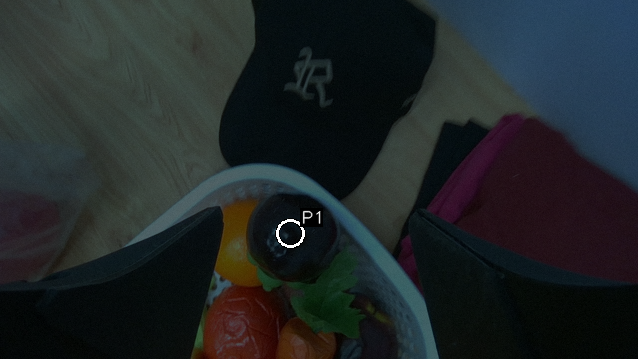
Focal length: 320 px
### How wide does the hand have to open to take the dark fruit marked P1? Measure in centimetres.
About 6.2 cm

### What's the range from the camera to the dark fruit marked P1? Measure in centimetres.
About 20.4 cm

